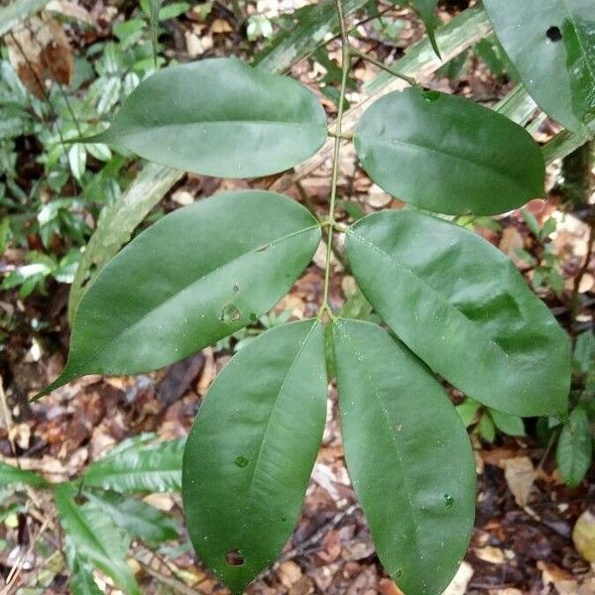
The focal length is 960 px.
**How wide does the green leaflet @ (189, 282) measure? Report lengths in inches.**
About 1.9in

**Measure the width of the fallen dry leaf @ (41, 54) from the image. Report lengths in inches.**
About 2.1in

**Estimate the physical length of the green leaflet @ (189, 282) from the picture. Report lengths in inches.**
About 4.7in

